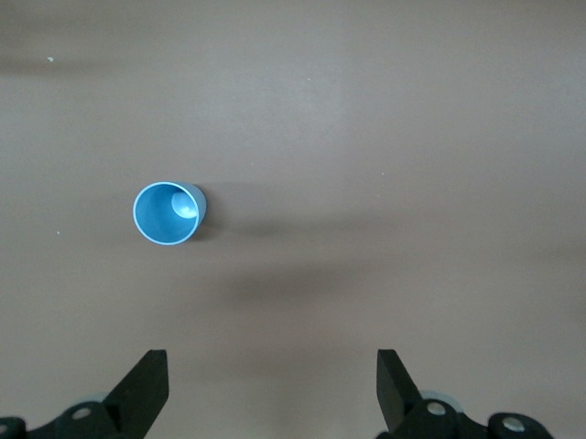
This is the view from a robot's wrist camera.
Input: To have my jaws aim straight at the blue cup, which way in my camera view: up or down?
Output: Up, in the image.
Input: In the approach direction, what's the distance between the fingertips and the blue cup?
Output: The blue cup: 362 mm.
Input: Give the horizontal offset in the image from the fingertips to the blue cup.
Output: Maybe 175 mm left.
